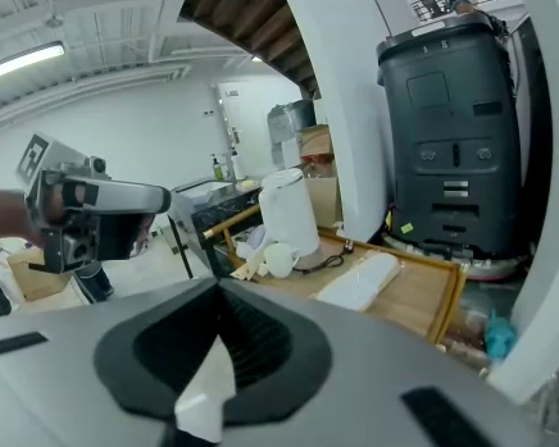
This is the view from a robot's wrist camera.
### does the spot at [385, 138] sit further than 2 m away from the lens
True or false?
False

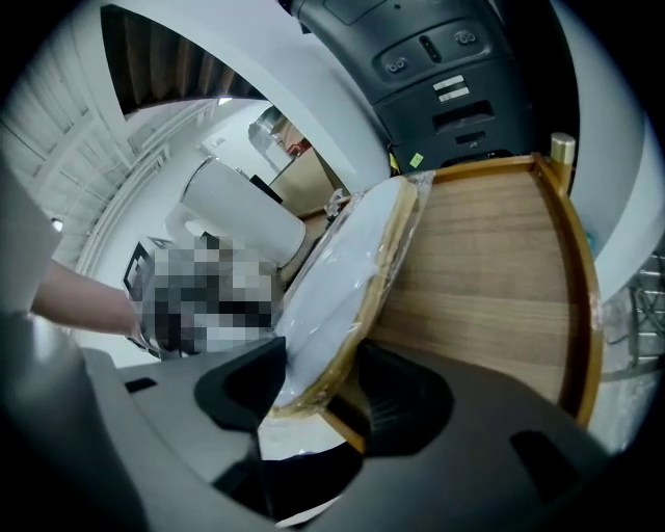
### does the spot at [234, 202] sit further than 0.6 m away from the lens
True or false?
False

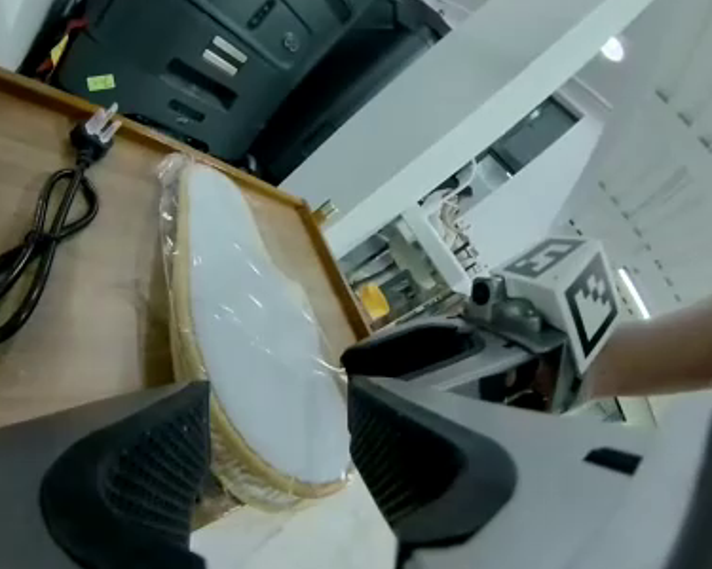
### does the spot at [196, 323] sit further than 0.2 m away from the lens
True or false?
False

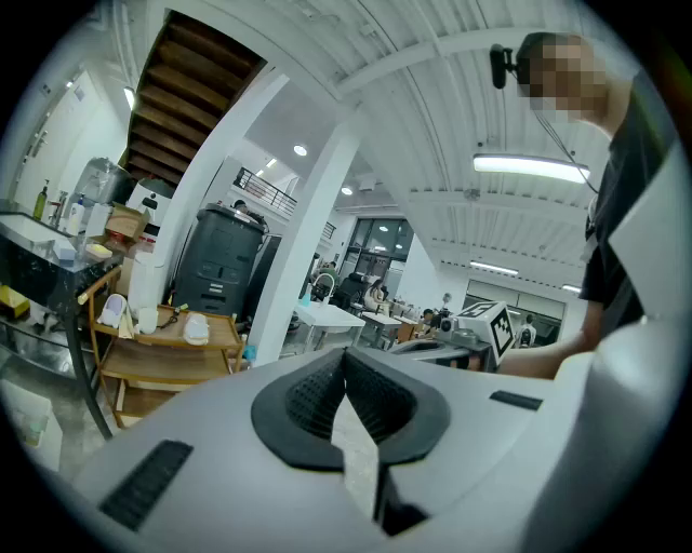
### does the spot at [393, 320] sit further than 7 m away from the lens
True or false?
False

